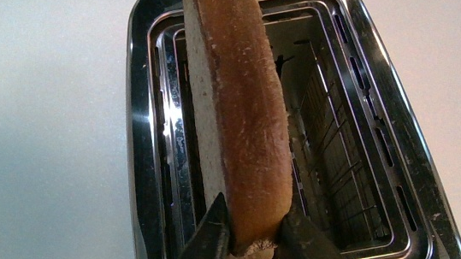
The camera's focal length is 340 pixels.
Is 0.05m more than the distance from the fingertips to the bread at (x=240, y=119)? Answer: yes
